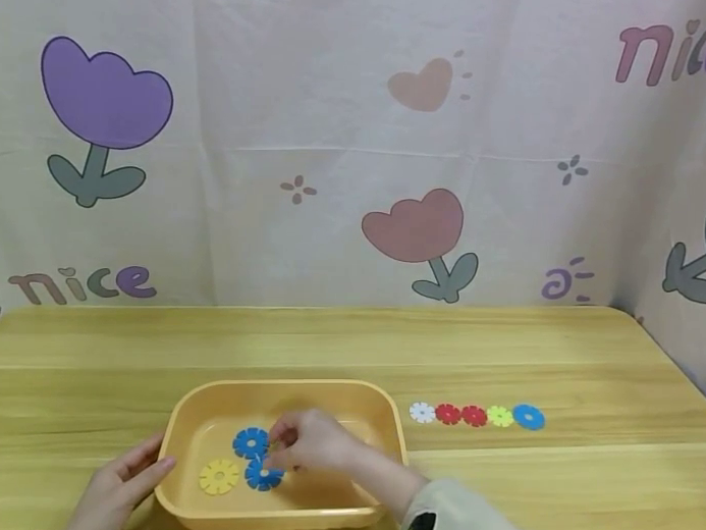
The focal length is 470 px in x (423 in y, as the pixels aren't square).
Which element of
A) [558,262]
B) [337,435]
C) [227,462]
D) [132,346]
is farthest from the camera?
[558,262]

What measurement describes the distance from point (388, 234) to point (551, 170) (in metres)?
0.250

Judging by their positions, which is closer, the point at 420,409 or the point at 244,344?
the point at 420,409

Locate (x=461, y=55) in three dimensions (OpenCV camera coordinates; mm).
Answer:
(129, -277, 555)

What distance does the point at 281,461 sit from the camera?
48.5 cm

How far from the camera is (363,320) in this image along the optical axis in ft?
2.450

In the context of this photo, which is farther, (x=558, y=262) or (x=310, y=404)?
(x=558, y=262)

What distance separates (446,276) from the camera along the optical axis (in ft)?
2.489

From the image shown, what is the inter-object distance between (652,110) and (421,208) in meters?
0.333

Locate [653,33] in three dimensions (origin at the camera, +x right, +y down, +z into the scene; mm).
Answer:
(354, -304, 555)

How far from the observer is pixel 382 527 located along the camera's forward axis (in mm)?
479

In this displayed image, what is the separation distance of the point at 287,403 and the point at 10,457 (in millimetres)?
289

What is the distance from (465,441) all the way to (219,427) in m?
0.294

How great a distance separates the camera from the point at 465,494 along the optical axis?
0.392 meters

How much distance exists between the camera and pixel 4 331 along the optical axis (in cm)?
66.3

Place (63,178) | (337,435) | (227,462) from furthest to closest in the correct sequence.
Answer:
(63,178) > (227,462) > (337,435)

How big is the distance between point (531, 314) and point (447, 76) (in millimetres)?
452

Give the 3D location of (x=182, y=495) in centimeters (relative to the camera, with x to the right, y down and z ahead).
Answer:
(-17.5, 26.2, 48.9)

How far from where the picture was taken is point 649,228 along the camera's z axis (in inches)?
30.01

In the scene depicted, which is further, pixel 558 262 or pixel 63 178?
pixel 558 262

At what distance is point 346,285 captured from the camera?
74.9 cm

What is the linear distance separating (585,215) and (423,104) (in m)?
0.328

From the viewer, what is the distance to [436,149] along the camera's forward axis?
625 mm
